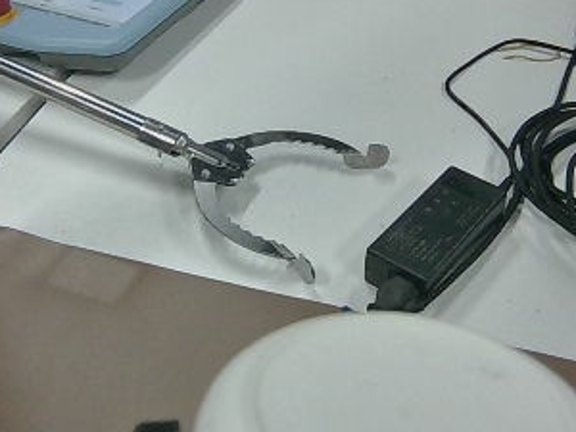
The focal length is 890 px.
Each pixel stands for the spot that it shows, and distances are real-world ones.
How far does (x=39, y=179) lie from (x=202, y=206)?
13.1 cm

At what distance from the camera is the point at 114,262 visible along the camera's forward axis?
1.591 ft

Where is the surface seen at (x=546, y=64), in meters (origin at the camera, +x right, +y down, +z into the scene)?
(0.228, -0.134, 0.775)

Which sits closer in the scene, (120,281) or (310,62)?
(120,281)

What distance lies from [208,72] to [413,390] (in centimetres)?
65.7

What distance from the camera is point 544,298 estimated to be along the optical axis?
572 mm

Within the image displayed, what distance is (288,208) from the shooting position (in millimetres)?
632

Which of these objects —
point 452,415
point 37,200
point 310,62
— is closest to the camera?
point 452,415

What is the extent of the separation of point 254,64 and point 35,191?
0.23m

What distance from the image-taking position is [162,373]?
433 millimetres

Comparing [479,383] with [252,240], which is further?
[252,240]

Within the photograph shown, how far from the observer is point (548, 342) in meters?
0.55

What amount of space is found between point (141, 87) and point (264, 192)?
16.9 centimetres

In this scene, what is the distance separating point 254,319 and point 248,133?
26.8 cm

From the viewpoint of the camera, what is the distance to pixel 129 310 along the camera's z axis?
461mm

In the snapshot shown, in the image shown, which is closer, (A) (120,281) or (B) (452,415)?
(B) (452,415)

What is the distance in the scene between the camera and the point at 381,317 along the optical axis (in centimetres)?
14.0

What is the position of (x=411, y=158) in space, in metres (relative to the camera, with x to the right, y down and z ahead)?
(0.094, -0.044, 0.675)

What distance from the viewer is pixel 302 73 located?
0.76 metres

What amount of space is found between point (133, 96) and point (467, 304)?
0.33 metres

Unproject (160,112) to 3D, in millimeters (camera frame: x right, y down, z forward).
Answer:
(-103, -83, 716)

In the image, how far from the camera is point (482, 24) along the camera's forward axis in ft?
2.71

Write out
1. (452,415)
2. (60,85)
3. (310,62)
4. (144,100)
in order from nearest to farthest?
(452,415) < (60,85) < (144,100) < (310,62)
